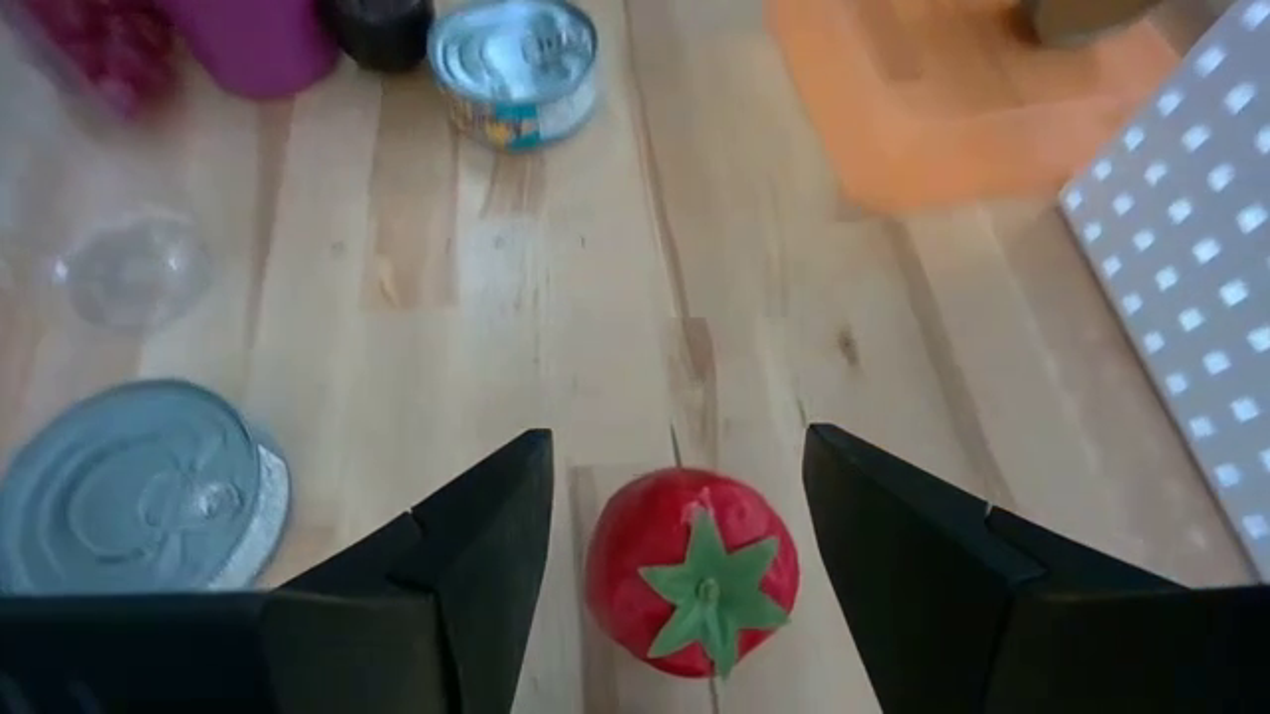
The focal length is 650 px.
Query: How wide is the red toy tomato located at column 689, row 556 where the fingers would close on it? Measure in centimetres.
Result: 6.1 cm.
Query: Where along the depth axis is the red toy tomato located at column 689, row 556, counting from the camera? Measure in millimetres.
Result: 184 mm.
